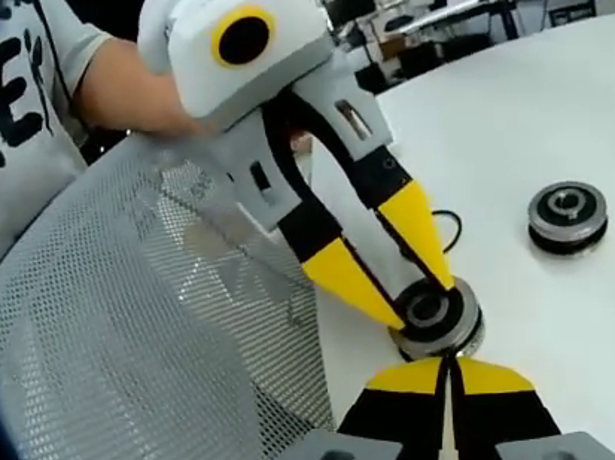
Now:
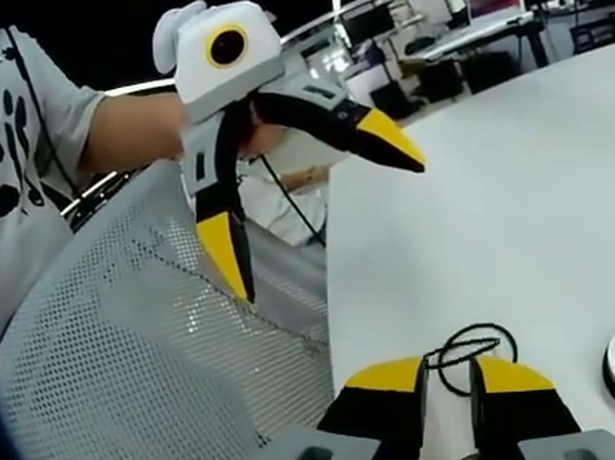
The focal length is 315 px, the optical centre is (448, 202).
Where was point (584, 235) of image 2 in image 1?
[523, 149]
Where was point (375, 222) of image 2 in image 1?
hidden
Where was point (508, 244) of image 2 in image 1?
[462, 160]
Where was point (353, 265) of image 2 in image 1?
[336, 189]
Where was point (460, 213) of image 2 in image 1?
[426, 144]
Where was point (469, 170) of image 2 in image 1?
[436, 116]
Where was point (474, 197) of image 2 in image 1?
[438, 133]
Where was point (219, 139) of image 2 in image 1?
moved
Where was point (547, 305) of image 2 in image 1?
[489, 194]
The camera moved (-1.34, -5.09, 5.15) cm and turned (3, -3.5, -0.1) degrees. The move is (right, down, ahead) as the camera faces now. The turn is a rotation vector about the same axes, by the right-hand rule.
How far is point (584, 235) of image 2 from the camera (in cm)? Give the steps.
Match in image 1: (523, 149)
Lens distortion: too large to triangulate
Depth by eye ≈ 19.0 cm
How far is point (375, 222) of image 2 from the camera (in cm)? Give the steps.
Match in image 1: hidden, so can't triangulate
Depth by eye ≈ 30.1 cm
